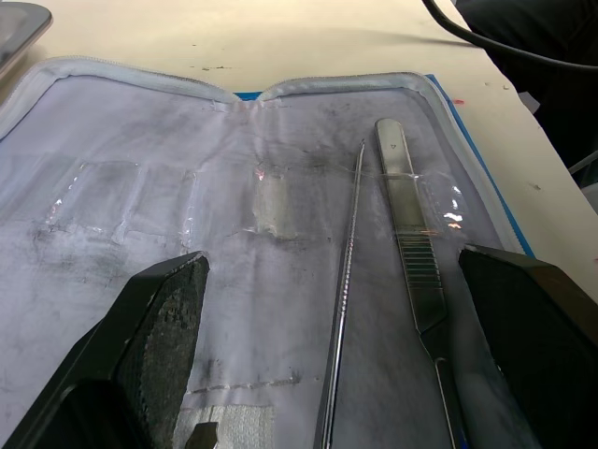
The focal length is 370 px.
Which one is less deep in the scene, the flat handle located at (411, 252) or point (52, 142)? flat handle located at (411, 252)
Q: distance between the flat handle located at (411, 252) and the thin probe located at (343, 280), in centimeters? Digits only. 2.2
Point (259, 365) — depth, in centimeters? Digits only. 8.8
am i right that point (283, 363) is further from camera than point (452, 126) no
